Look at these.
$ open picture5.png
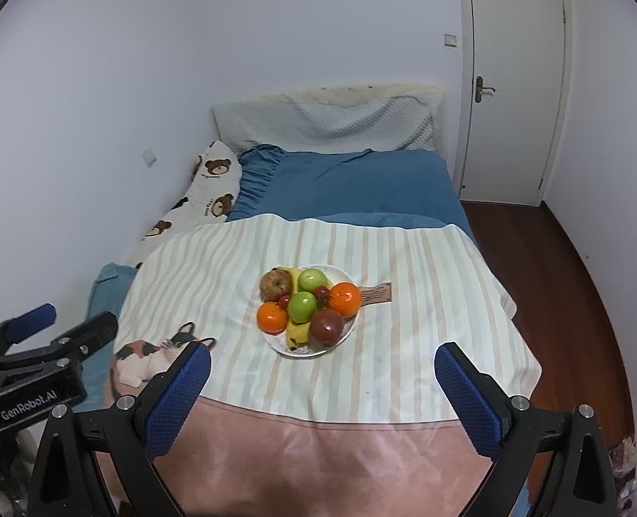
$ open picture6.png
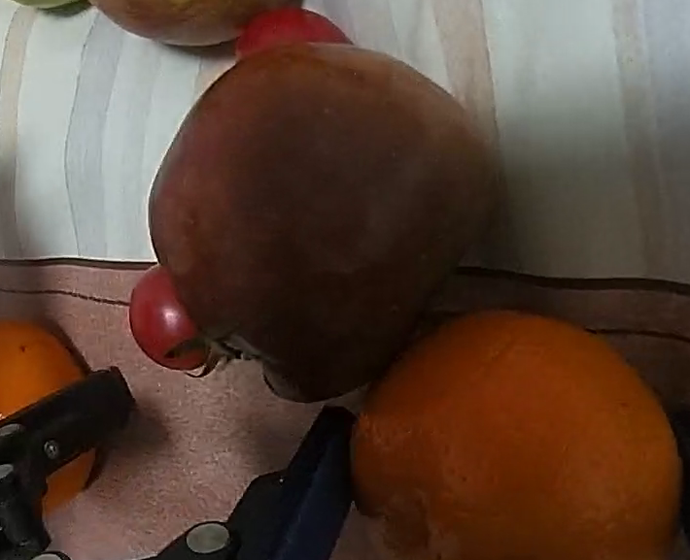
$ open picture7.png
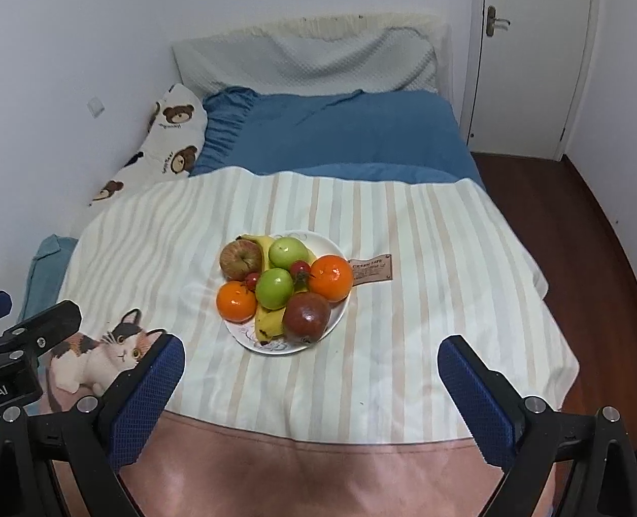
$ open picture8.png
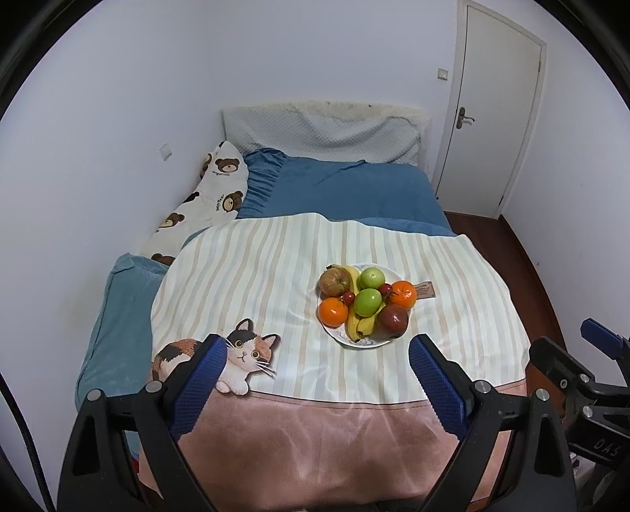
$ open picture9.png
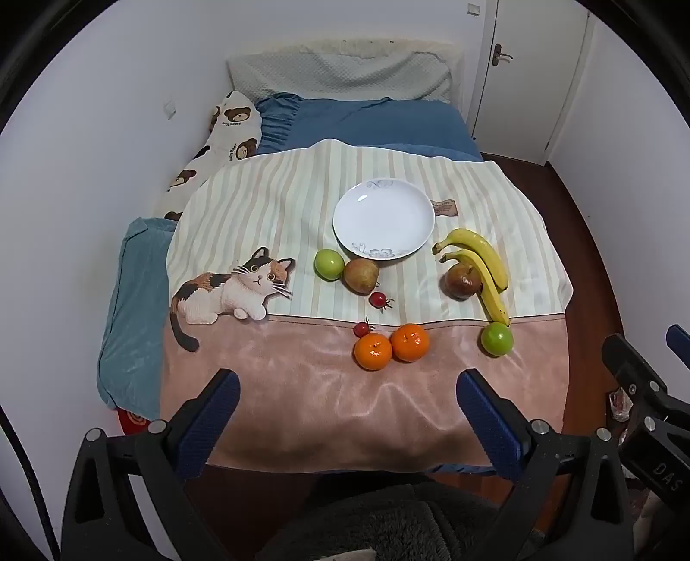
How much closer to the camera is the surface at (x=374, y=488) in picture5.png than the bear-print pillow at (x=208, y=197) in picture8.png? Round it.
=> 91 centimeters
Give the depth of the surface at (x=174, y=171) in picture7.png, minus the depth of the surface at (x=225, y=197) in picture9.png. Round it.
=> 64 centimeters
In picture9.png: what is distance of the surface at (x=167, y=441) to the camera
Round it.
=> 6 centimeters
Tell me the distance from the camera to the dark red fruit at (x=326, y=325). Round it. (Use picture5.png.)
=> 43 centimeters
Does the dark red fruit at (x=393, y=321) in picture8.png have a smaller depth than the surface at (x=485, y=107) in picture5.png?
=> yes
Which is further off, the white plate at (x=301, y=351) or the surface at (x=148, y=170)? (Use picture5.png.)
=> the surface at (x=148, y=170)
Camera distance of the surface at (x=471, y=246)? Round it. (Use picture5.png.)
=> 55 centimeters
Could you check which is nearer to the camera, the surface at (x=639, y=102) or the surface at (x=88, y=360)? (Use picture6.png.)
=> the surface at (x=639, y=102)
